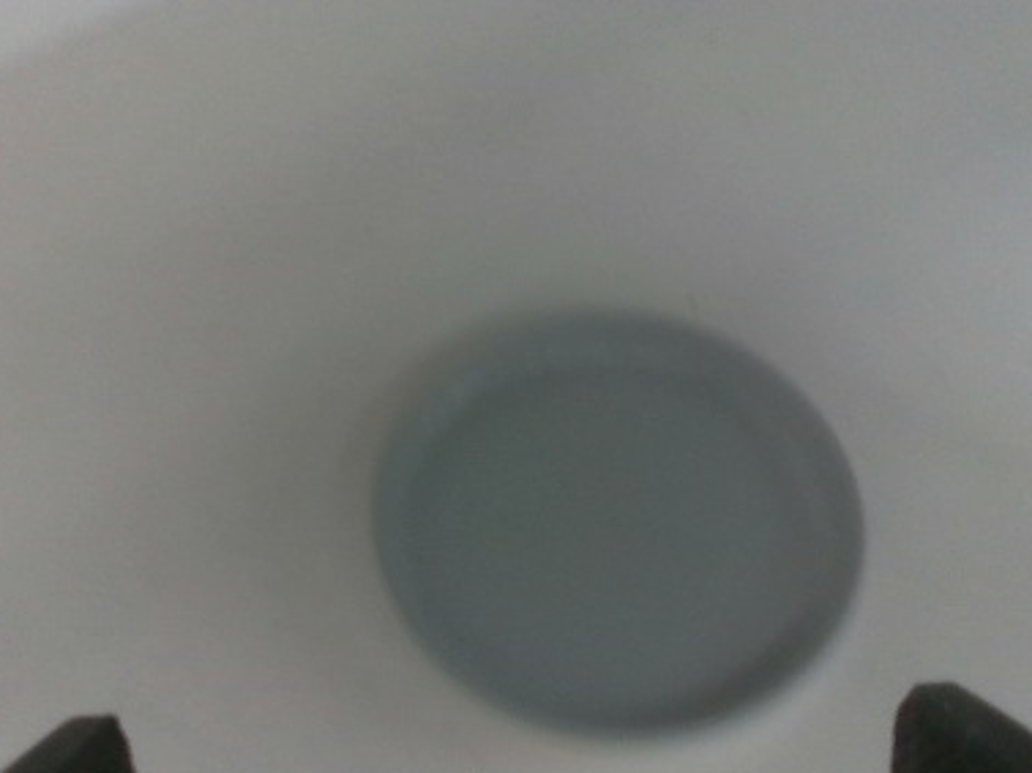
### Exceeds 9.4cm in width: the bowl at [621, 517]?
Yes

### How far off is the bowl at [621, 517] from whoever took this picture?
Around 47.0cm

